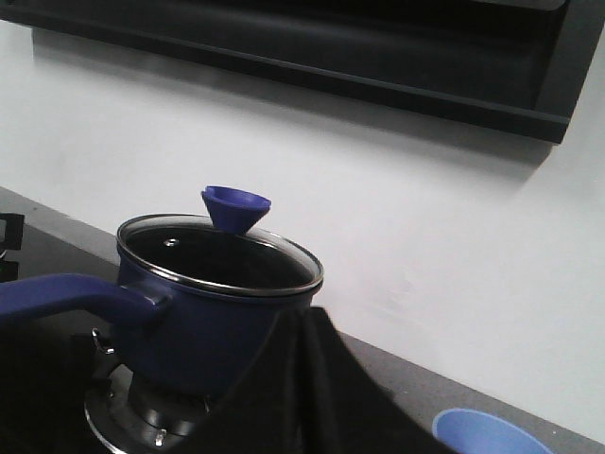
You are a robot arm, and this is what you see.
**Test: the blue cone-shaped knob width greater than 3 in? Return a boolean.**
false

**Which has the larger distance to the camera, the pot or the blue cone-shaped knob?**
the blue cone-shaped knob

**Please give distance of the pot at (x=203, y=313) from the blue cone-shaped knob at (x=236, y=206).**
4 in

